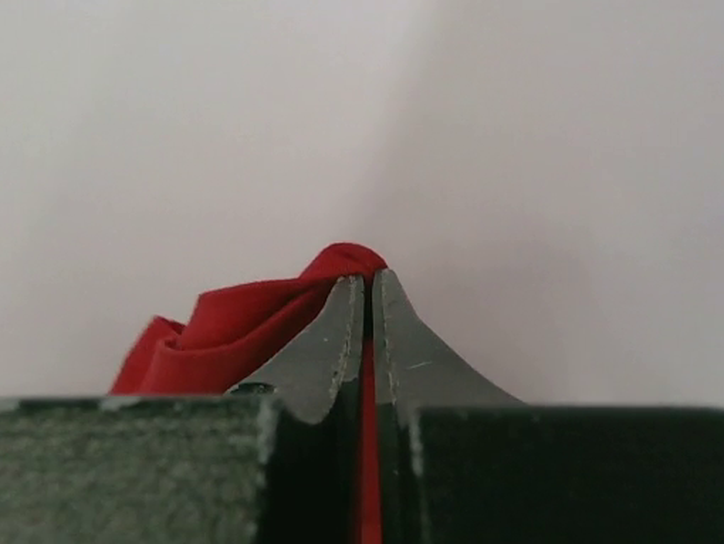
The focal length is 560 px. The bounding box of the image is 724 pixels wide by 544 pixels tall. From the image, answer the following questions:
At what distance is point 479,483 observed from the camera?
36 millimetres

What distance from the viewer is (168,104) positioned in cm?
30.8

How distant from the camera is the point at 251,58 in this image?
0.979ft

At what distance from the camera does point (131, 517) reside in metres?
0.037

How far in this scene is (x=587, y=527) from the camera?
0.036m

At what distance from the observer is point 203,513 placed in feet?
0.122

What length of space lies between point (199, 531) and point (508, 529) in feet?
0.067

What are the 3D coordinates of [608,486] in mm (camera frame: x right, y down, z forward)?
(16, 14, 37)

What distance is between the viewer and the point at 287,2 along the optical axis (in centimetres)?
29.4

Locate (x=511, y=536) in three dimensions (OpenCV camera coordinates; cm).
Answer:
(1.0, 1.7, 3.6)

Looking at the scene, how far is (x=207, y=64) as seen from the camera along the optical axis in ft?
0.994

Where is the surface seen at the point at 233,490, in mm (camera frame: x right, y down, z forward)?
(-8, 14, 37)

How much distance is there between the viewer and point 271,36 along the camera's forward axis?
0.971 ft
